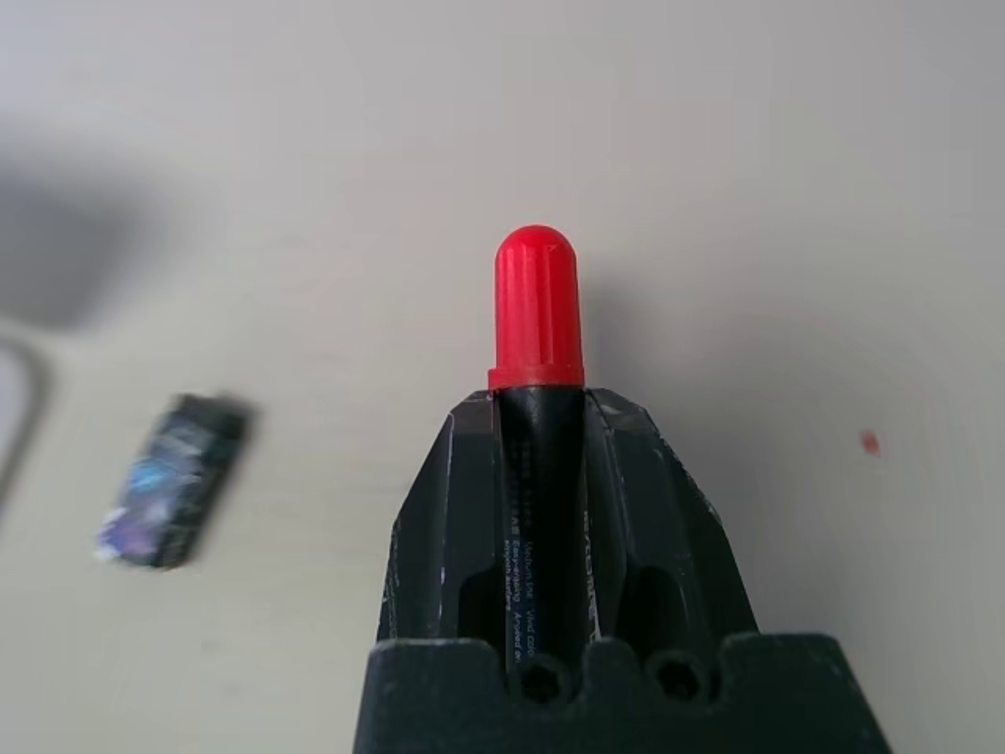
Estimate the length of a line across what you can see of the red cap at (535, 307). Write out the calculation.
Real size ≈ 1.6 cm
Opposite edges: (497, 307), (578, 307)
Apparent size = 578 − 497 = 81 px
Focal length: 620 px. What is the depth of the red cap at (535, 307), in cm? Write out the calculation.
Depth = focal length × real size ÷ apparent size = 620 × 1.6 ÷ 81 = 12.2 cm
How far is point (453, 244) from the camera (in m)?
0.18
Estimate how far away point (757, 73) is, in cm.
19.1
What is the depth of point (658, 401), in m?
0.17
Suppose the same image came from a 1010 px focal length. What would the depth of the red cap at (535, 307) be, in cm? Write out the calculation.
Depth = focal length × real size ÷ apparent size = 1010 × 1.6 ÷ 81 = 20.0 cm
